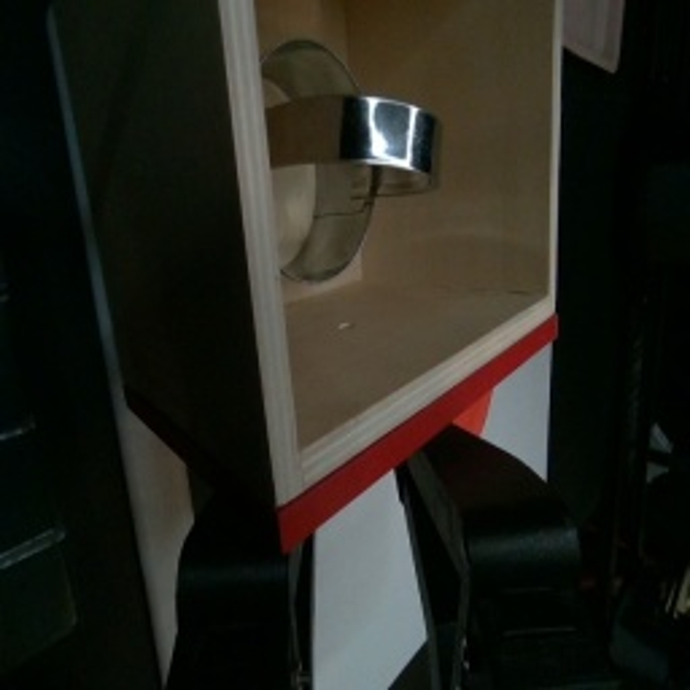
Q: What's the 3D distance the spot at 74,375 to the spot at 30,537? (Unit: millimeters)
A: 35 mm.
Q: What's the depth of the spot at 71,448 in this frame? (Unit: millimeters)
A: 122 mm.
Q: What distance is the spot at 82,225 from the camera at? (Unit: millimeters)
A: 118 mm.
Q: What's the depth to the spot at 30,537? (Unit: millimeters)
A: 117 mm.
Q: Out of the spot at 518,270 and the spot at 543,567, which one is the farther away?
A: The spot at 518,270.
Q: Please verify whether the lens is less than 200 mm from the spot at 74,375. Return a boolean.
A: True
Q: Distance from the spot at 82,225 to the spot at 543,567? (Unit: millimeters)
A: 130 mm.
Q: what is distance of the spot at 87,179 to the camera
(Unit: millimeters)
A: 112 mm.
